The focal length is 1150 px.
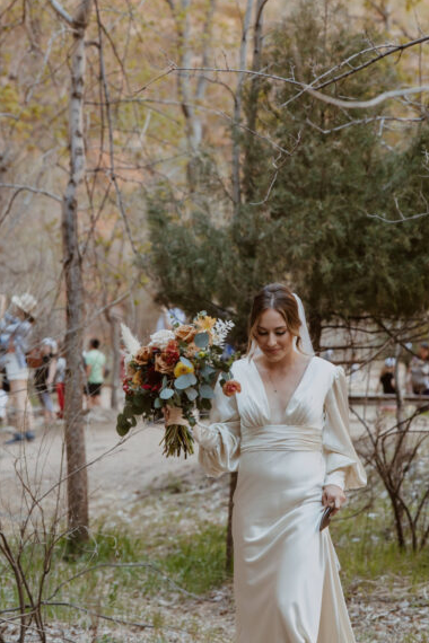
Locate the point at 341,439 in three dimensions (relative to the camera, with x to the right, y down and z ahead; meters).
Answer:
(0.70, 0.65, 6.38)

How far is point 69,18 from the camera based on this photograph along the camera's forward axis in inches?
416

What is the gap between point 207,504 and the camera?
14.8 metres

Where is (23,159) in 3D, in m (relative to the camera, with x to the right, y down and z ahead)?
(-3.66, -3.11, 22.22)

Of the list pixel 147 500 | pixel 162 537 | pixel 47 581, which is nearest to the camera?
pixel 47 581

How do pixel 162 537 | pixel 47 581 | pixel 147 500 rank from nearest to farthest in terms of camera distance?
pixel 47 581 → pixel 162 537 → pixel 147 500

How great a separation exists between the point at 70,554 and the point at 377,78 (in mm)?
5276

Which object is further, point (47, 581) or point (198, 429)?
point (47, 581)

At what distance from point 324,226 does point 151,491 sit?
7460 millimetres

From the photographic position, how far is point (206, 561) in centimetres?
1102

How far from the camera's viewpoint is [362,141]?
31.8ft

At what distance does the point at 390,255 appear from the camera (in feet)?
31.6

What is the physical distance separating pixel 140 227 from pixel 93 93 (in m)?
6.83

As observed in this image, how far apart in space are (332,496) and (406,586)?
370 centimetres

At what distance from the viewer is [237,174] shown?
10.6 meters

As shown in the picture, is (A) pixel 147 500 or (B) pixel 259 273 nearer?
(B) pixel 259 273

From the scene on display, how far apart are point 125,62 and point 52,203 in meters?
13.4

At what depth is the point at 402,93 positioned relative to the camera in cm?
349

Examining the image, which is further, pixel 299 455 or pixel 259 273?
pixel 259 273

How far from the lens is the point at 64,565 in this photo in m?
10.4

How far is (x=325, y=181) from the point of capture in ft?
32.0

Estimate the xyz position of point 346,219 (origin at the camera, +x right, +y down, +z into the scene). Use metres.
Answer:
(1.11, -0.86, 9.64)

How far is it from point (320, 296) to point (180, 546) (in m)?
3.39
